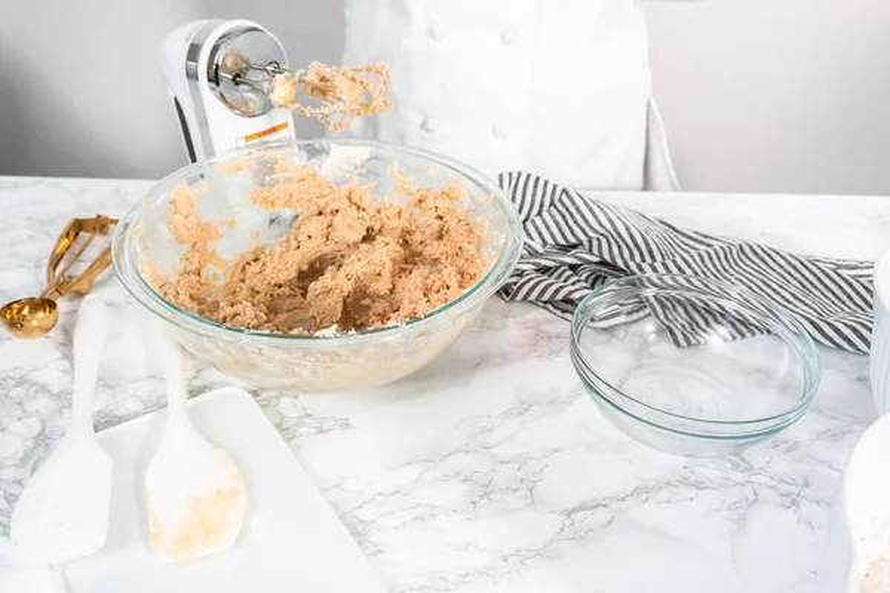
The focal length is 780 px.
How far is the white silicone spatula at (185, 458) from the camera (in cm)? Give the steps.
Edges: (164, 328), (164, 558)
Real span ≈ 15.3 cm
Span in pixels = 558 - 328 = 230 px
Depth = focal length * real span / span in pixels = 780 * 15.3 / 230 = 51.9 cm
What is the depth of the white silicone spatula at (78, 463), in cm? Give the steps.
Edges: (92, 296), (53, 564)
Real span ≈ 17.9 cm
Span in pixels = sqrt((92 - 53)^2 + (564 - 296)^2) = 271 px
Depth = focal length * real span / span in pixels = 780 * 17.9 / 271 = 51.5 cm
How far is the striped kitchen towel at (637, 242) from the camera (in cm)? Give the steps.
Edges: (526, 239), (870, 329)
Real span ≈ 34.5 cm
Span in pixels = sqrt((870 - 526)^2 + (329 - 239)^2) = 356 px
Depth = focal length * real span / span in pixels = 780 * 34.5 / 356 = 75.6 cm
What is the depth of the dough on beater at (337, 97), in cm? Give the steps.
Edges: (269, 97), (390, 98)
Real span ≈ 10.4 cm
Span in pixels = sqrt((390 - 269)^2 + (98 - 97)^2) = 121 px
Depth = focal length * real span / span in pixels = 780 * 10.4 / 121 = 67.0 cm
